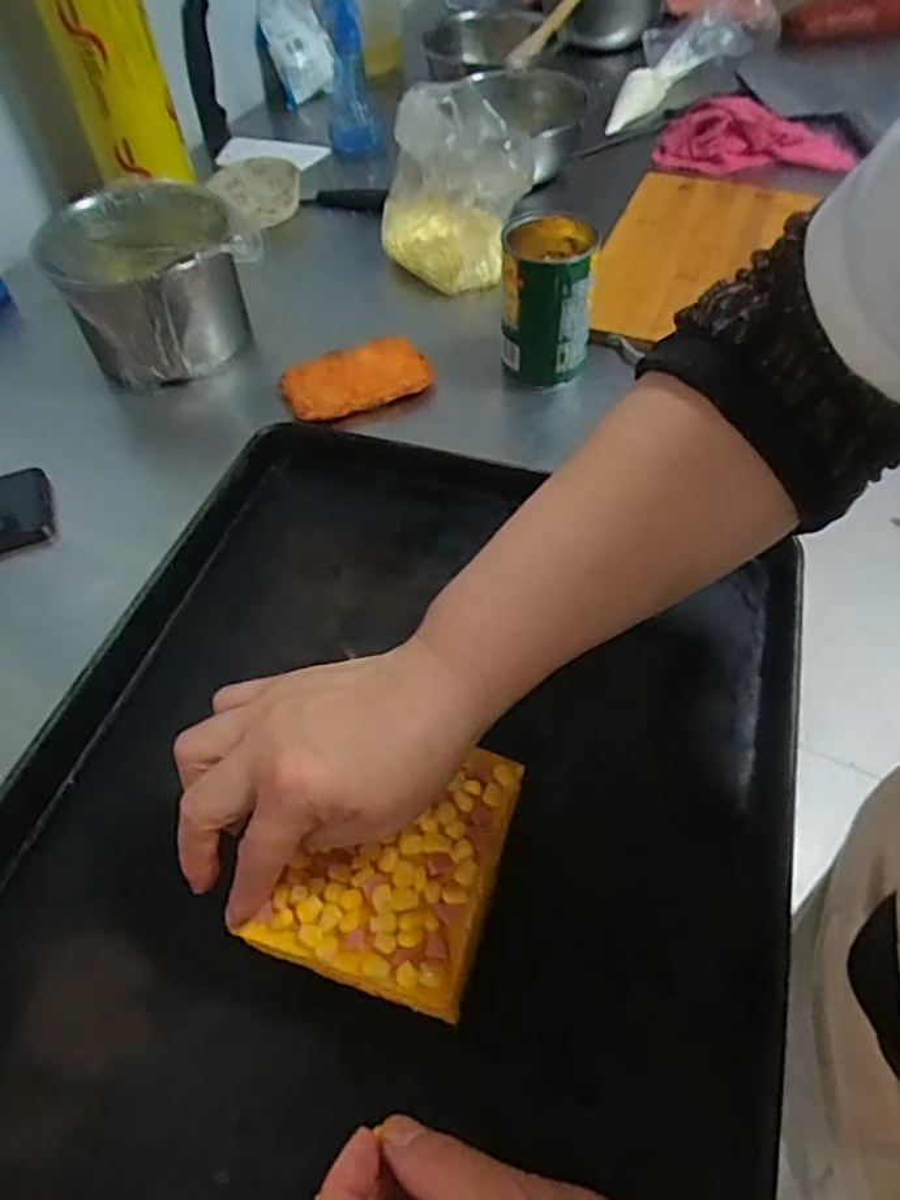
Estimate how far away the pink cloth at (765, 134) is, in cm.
83.2
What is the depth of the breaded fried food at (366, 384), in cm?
61.7
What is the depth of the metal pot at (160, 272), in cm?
64.6
